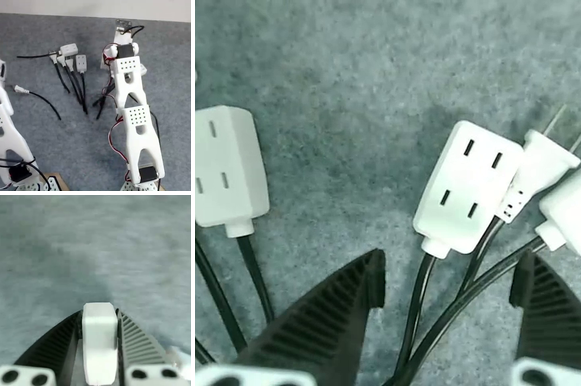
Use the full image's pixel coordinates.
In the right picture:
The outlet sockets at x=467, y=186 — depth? 13.9 centimeters.
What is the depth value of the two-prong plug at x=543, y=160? 14.0 centimeters.
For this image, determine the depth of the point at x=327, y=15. 16.0 centimeters.
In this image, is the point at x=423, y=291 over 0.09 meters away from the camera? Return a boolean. True
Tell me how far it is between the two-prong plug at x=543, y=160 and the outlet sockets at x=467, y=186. 3.2 centimeters.
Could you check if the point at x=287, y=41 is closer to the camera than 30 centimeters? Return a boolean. True
